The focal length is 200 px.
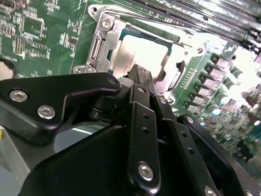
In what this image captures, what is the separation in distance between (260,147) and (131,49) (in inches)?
6.97

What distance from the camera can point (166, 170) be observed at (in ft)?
0.26

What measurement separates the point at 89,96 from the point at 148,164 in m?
0.05

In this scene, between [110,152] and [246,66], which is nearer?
[110,152]

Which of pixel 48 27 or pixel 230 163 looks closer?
pixel 230 163

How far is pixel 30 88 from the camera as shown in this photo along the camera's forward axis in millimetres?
76

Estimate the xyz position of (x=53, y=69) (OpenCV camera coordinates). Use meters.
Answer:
(-0.071, -0.026, 0.178)

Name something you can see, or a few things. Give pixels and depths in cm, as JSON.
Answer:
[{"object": "cpu", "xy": [134, 53], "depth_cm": 16.0}, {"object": "metal socket bracket", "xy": [100, 46], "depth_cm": 16.0}]

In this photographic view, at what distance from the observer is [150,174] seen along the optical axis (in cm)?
6.3

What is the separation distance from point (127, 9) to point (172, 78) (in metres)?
0.07

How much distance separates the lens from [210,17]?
0.15 metres

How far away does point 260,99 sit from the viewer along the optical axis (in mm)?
191

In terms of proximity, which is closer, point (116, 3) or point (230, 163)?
point (230, 163)

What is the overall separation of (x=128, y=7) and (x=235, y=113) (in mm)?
152

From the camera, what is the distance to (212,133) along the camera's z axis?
0.719 feet

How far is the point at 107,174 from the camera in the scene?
6.4 cm

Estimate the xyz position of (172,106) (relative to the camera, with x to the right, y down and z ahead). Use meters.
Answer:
(0.042, 0.008, 0.200)

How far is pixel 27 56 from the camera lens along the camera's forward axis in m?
0.17
